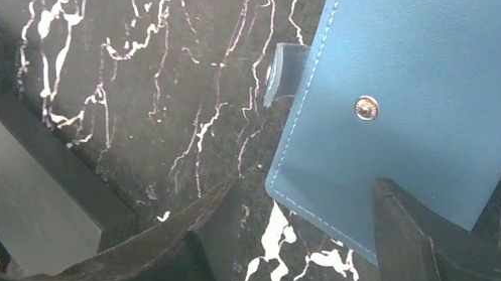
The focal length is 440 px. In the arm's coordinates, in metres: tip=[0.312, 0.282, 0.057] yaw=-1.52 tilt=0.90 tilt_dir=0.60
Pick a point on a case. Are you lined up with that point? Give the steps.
Case: pixel (431, 101)
Going straight down, the gripper lands at: (326, 177)
Error right in the image ≈ 0.038 m
Error up in the image ≈ 0.029 m
Image right, in the arm's axes = (cos(yaw), sin(yaw)) = (cos(-1.52), sin(-1.52)) = (0.051, -0.999)
Image up, in the arm's axes = (-sin(yaw), cos(yaw)) = (0.999, 0.051)
Move = error right * image right + error up * image up = 0.038 * (0.051, -0.999) + 0.029 * (0.999, 0.051) = (0.031, -0.036) m
Target = tip + move = (0.312, 0.282) + (0.031, -0.036) = (0.343, 0.246) m
Length of the move = sqrt(0.031^2 + (-0.036)^2) = 0.048 m
Lined up (within 0.02 m)? 0.048 >= 0.02, so no
